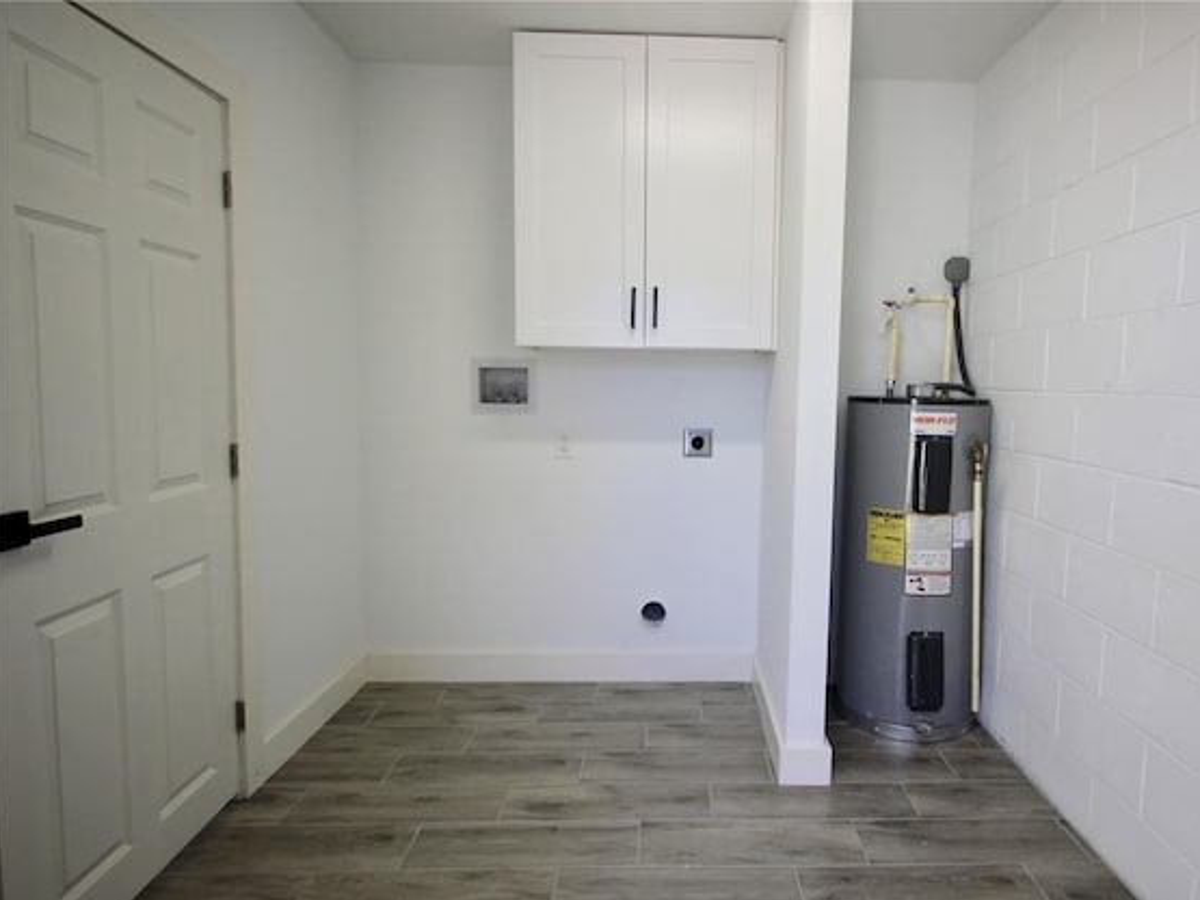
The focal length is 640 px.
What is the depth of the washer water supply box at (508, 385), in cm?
274.0
